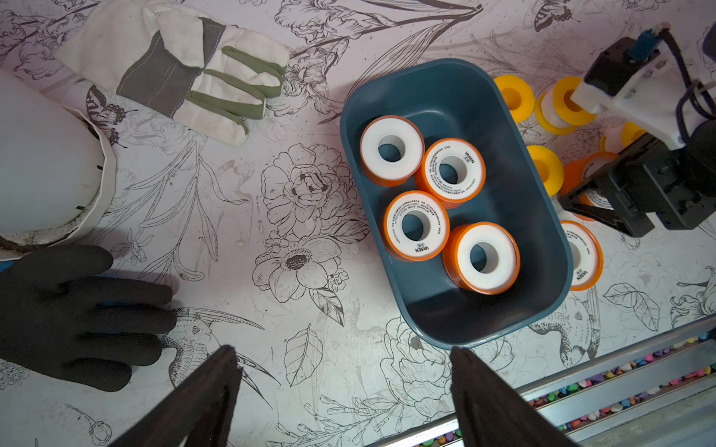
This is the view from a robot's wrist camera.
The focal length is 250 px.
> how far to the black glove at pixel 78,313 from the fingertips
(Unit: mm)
Distance is 297 mm.
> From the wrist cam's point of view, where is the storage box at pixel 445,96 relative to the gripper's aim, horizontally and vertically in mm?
Move the gripper 116 mm right and 76 mm up.
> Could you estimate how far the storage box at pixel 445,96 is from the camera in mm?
Roughly 292 mm.
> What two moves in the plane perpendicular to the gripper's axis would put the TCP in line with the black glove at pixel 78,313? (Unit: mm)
The alignment correction needed for the black glove at pixel 78,313 in the gripper's own frame is 257 mm left and 96 mm down.
